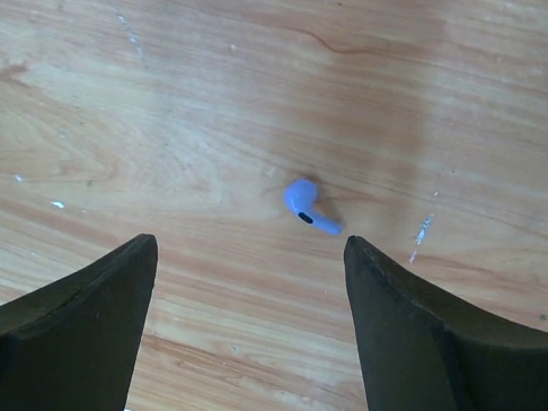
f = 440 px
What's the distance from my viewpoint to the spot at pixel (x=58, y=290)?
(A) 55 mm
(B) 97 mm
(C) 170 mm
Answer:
(B)
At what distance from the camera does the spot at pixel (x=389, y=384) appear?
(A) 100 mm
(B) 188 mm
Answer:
(A)
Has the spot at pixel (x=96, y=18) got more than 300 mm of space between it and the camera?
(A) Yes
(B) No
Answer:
(B)
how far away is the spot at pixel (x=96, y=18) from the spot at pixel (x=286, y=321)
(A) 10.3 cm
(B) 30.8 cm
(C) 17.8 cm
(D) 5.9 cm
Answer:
(C)
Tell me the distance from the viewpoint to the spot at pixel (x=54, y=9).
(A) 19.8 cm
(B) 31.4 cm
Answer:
(A)
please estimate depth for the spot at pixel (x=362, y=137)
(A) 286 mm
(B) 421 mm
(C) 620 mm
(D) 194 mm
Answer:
(D)
